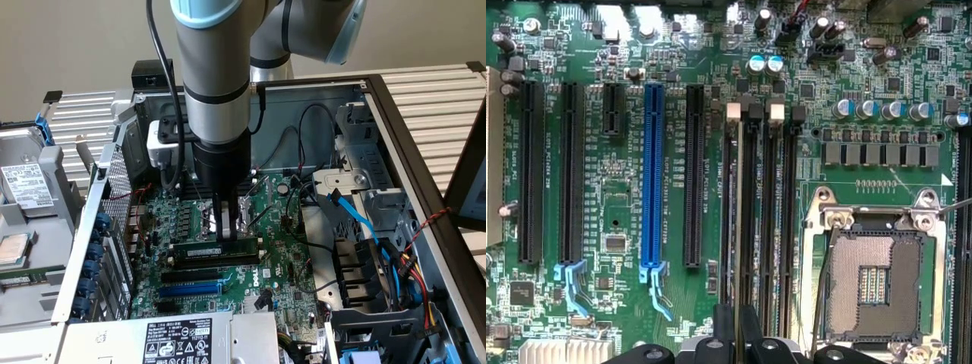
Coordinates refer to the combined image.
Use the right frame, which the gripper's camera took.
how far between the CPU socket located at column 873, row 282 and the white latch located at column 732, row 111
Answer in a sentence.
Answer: The distance is about 11.6 centimetres.
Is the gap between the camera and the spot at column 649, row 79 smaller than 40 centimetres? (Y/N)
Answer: Y.
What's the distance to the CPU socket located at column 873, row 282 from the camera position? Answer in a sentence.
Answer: It's roughly 19.8 centimetres from the lens.
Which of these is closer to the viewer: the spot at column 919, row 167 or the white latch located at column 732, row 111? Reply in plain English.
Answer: The white latch located at column 732, row 111, by the look of it.
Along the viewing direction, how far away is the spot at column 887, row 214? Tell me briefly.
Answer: Approximately 19.7 centimetres.
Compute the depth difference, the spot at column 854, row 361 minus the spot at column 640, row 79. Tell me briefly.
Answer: Something like -9.1 centimetres.
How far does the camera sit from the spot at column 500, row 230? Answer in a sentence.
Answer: The spot at column 500, row 230 sits about 17.6 centimetres away.
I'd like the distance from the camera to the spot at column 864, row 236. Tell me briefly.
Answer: About 19.6 centimetres from the camera.
